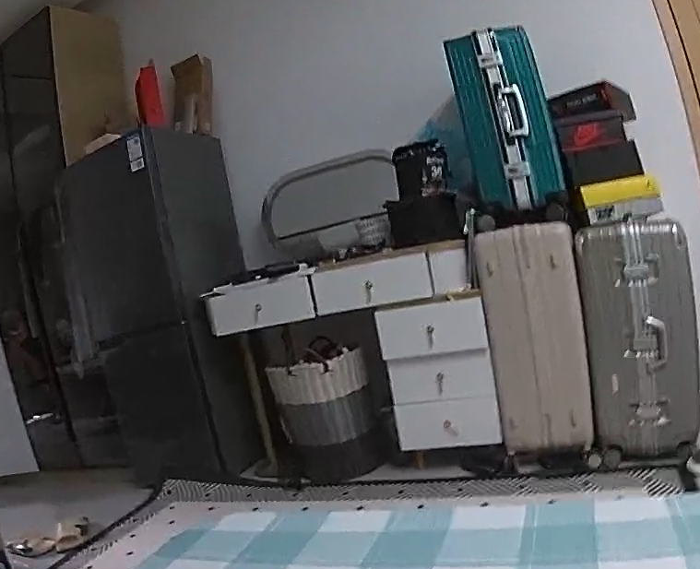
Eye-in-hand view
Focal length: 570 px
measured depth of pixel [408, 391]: 2.08 metres
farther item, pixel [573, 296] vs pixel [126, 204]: pixel [126, 204]
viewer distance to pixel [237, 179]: 2.82 metres
